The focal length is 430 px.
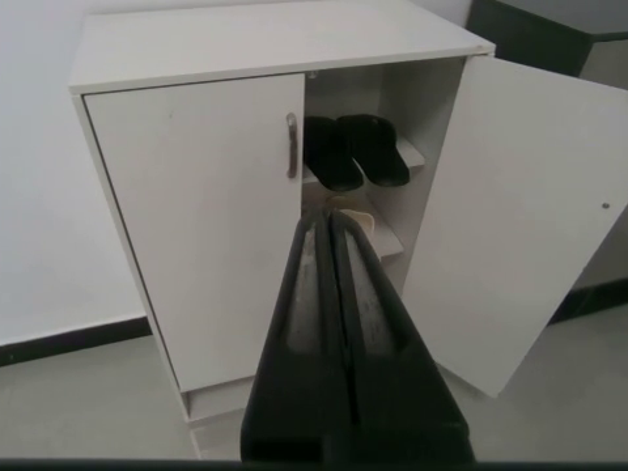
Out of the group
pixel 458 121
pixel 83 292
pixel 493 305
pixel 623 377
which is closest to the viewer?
pixel 458 121

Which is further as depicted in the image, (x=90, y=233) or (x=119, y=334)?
(x=119, y=334)

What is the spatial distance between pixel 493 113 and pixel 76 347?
0.952 meters

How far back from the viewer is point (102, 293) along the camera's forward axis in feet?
2.880

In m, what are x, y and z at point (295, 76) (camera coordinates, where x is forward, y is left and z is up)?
(0.447, 0.021, 0.165)

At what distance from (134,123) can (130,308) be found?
62.8cm

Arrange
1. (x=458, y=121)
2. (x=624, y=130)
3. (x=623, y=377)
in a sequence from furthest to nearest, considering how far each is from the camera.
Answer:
(x=623, y=377)
(x=458, y=121)
(x=624, y=130)

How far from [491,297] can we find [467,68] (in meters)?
0.345

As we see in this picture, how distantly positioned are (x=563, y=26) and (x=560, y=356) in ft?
2.619

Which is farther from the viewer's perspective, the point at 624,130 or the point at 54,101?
the point at 54,101

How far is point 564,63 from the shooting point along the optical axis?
58.8 cm

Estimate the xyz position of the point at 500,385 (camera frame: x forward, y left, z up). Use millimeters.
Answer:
(759, -323, -262)

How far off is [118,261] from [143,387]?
0.286m

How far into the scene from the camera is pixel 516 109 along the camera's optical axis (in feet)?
1.694

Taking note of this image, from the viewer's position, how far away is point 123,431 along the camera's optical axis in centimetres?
83.4

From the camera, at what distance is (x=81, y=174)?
699mm

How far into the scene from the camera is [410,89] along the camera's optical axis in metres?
0.685

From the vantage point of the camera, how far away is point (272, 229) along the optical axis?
572mm

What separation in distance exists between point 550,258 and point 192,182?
47.1 centimetres

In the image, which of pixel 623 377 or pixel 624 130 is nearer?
pixel 624 130

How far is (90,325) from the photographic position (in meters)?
0.923

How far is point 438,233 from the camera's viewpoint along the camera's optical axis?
678 millimetres

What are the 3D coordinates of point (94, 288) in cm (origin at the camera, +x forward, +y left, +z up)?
(86.3, 45.5, -11.0)
